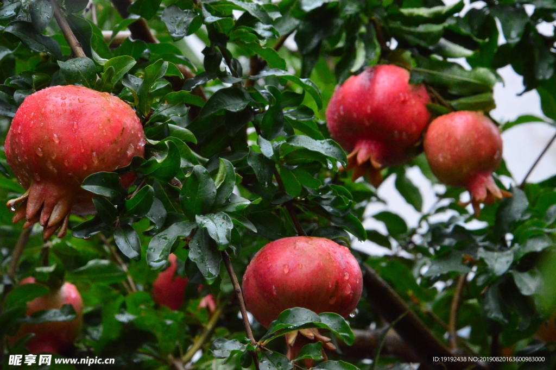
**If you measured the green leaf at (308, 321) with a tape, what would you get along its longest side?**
5.4 centimetres

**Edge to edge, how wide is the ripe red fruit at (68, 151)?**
9.0 centimetres

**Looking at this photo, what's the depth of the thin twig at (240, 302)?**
58.5 centimetres

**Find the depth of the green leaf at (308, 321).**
56.8 centimetres

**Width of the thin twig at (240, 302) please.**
0.3 centimetres

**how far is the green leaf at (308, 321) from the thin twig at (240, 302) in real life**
5.1 centimetres

